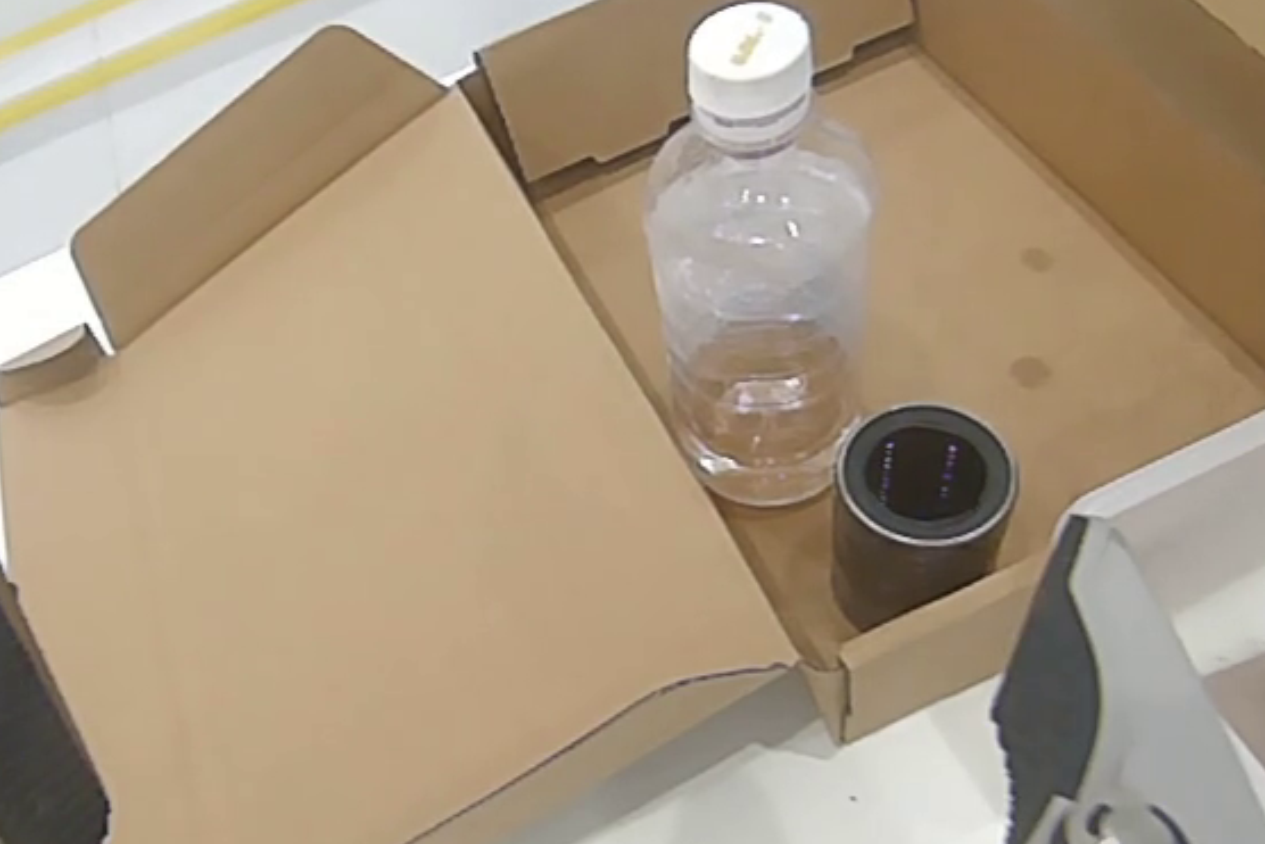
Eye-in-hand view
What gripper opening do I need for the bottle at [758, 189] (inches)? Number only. 2.4
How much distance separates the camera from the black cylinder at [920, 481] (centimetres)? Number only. 33.8
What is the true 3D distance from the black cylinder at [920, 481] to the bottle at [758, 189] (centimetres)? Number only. 11.0
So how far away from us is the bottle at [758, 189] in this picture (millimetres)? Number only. 292
